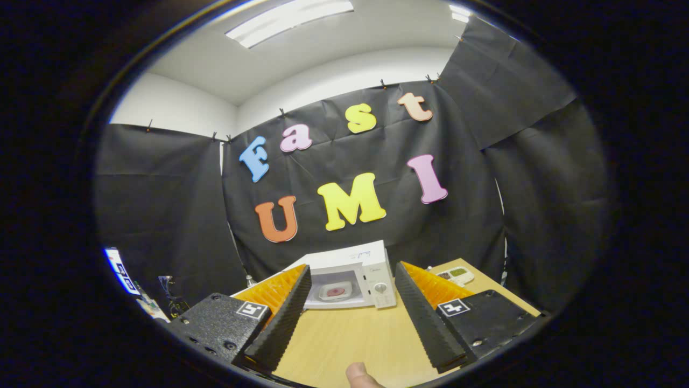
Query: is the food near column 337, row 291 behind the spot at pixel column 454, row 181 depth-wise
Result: no
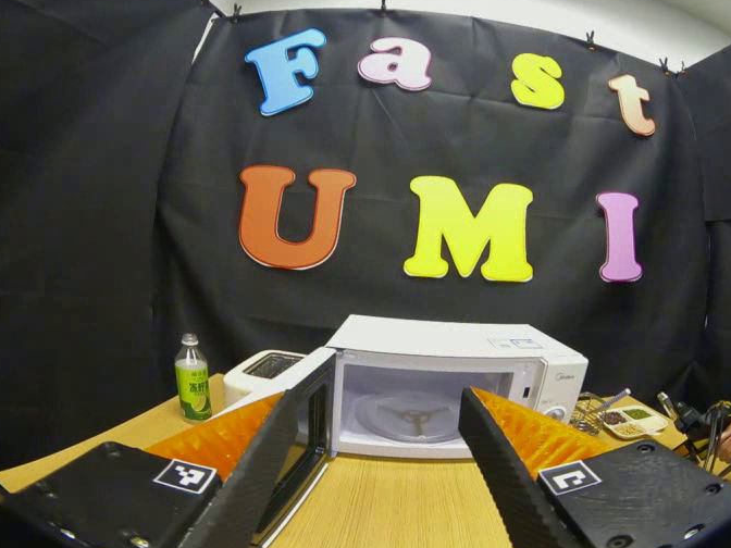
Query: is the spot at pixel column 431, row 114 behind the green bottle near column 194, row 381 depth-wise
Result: yes
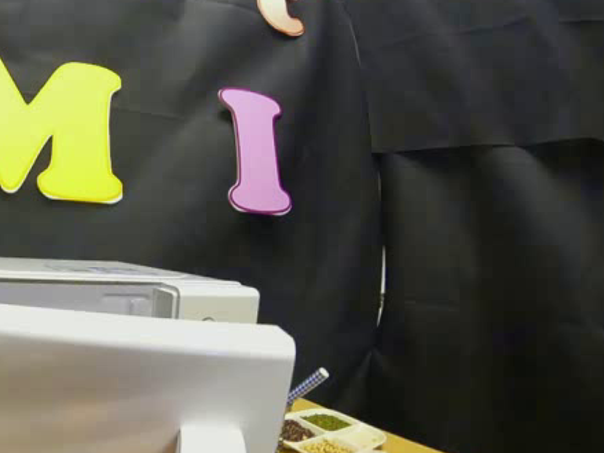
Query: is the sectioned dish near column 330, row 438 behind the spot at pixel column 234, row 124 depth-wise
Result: no
